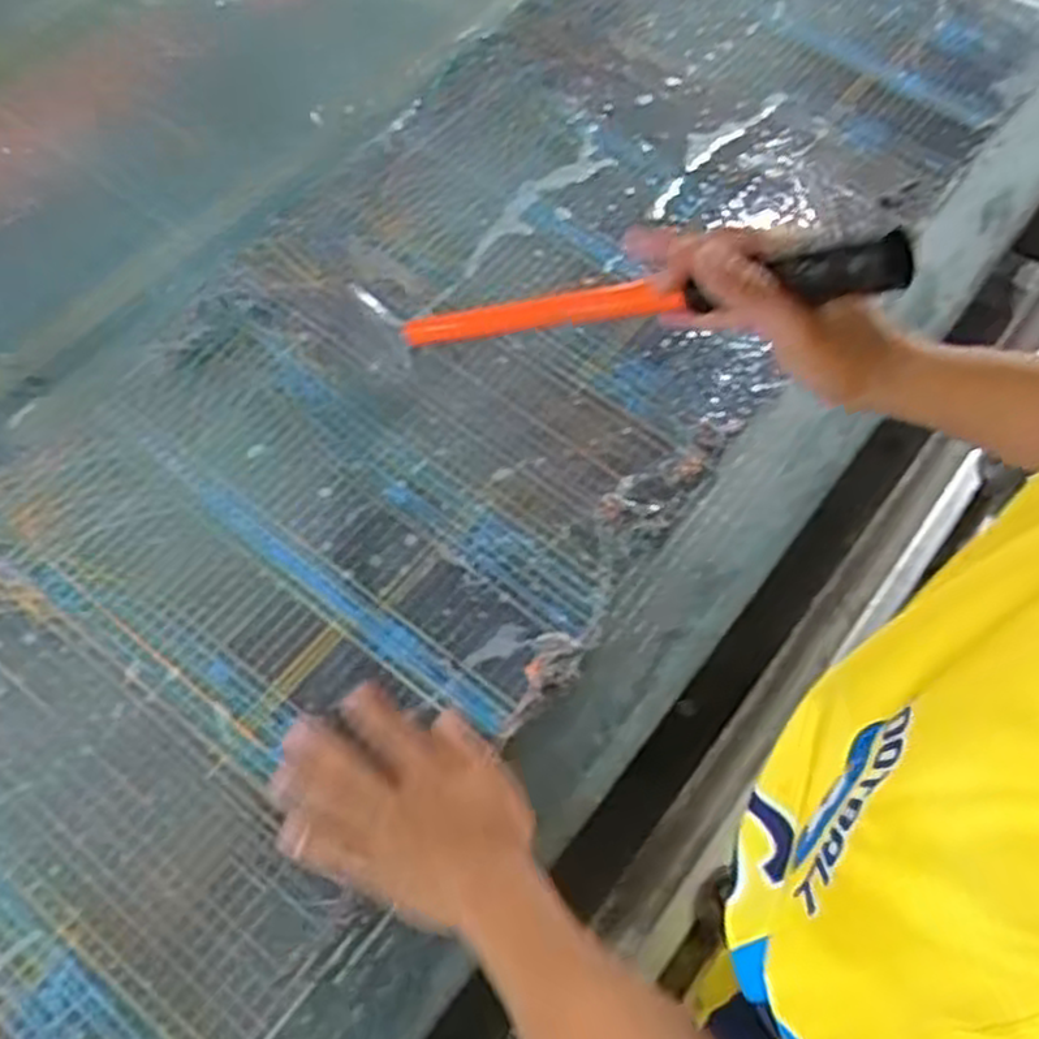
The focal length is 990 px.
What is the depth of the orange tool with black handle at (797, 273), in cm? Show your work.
Endpoints: (409, 347), (913, 254)
Real size ≈ 30.1 cm
Size in the image = √((913 - 409)² + (347 - 254)²) = 513 px
Distance = focal length · real size / size in the image = 990 · 30.1 / 513 = 58.1 cm
